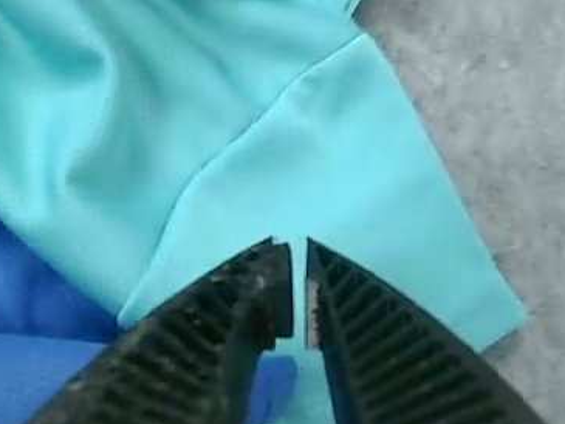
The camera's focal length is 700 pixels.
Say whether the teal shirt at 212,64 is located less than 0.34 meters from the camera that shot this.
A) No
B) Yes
B
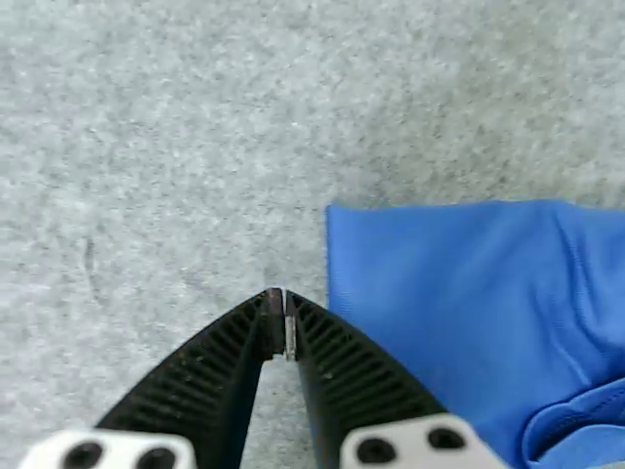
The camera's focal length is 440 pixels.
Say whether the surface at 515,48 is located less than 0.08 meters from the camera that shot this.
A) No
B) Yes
A
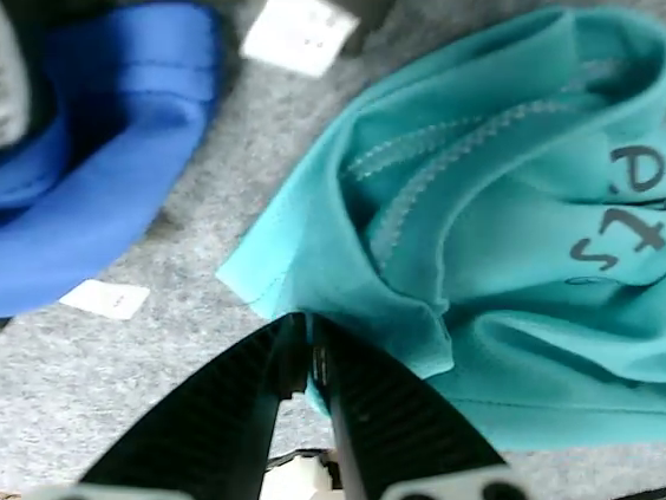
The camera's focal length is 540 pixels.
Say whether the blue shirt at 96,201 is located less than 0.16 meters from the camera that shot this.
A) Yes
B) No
A
